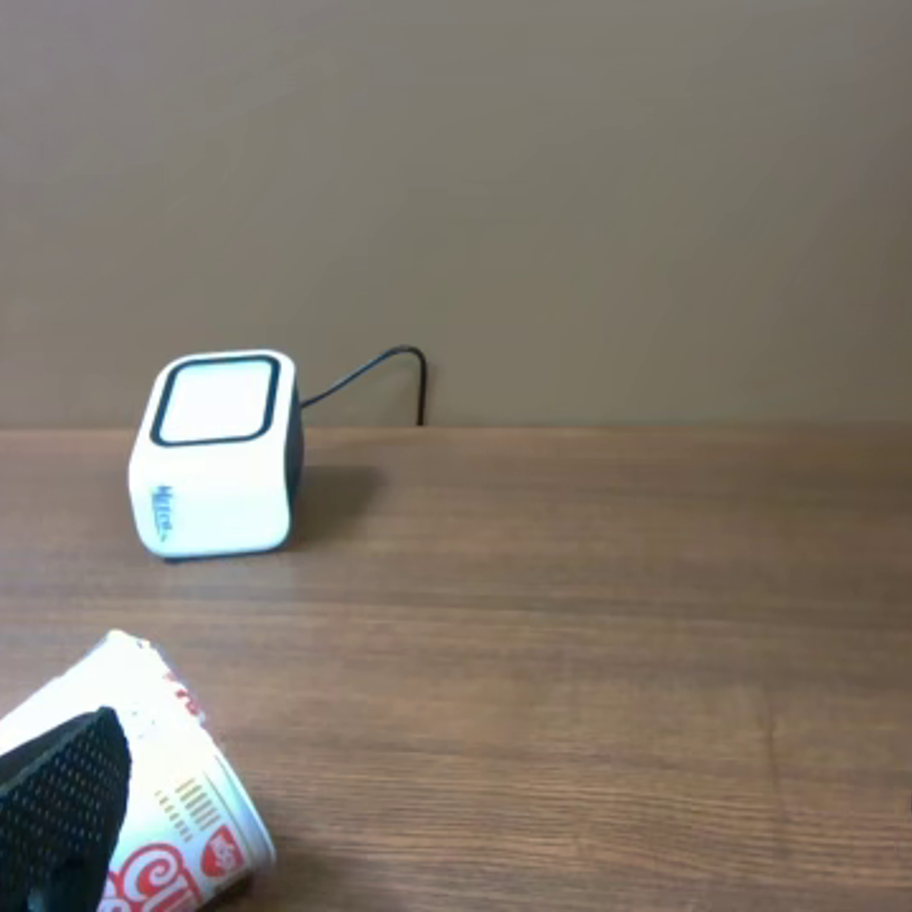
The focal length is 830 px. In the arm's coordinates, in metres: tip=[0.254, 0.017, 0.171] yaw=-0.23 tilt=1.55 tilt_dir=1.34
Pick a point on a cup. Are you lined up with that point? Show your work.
Cup: at (193, 839)
Where the gripper would land if lowered vertically: below the picture
Error right in the picture ≈ -0.102 m
Error up in the picture ≈ 0.097 m
Picture right, in the arm's axes = (cos(yaw), sin(yaw)) = (cos(-0.23), sin(-0.23)) = (0.974, -0.228)
Picture up, in the arm's axes = (-sin(yaw), cos(yaw)) = (0.228, 0.974)
Move = error right × picture right + error up × picture up = -0.102 × (0.974, -0.228) + 0.097 × (0.228, 0.974) = (-0.077, 0.118) m
Goal = tip + move = (0.254, 0.017) + (-0.077, 0.118) = (0.177, 0.135) m
Distance to move = √((-0.077)² + 0.118²) = 0.141 m
Lined up (within 0.02 m)? 0.141 ≥ 0.02, so no
